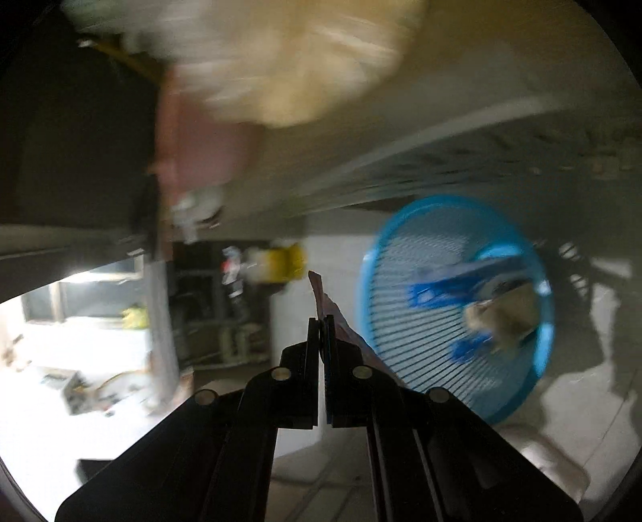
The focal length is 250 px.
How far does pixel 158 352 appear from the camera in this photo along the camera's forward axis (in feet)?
3.40

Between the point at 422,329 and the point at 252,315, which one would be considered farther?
the point at 252,315

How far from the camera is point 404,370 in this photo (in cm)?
29.7

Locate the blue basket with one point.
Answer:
(454, 305)

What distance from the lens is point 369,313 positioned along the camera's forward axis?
0.32m

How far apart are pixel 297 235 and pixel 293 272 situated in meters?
0.16

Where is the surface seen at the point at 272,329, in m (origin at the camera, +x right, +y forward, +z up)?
(-0.303, 1.588, -0.427)

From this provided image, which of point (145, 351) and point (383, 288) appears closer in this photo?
point (383, 288)

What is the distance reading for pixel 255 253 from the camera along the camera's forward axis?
101.8 cm

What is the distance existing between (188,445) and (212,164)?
0.26 m

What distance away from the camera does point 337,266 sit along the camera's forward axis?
0.80 meters

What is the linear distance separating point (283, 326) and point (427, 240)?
1.19m

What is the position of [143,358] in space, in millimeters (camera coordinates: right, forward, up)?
(-1327, 1434, -707)

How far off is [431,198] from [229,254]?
39.68 inches

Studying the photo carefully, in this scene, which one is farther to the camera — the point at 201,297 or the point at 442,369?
the point at 201,297

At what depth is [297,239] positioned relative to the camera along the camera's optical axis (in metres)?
1.07

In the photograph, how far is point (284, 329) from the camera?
53.18 inches

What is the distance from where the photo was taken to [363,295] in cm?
31.3
